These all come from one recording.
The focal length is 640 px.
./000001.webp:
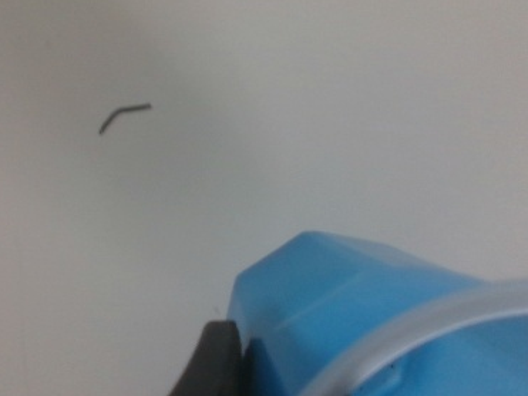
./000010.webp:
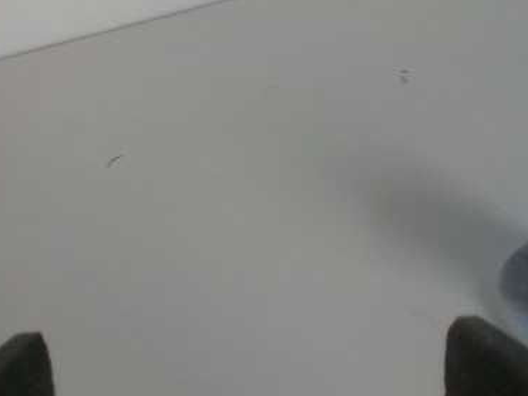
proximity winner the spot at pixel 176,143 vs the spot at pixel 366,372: The spot at pixel 366,372.
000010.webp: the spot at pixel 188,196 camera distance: 52 centimeters.
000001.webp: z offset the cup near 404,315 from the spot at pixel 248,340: 5 centimeters.
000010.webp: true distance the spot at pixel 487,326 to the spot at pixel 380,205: 38 centimeters.
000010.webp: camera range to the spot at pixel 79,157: 55 centimeters.
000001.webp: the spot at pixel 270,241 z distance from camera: 19 centimeters.
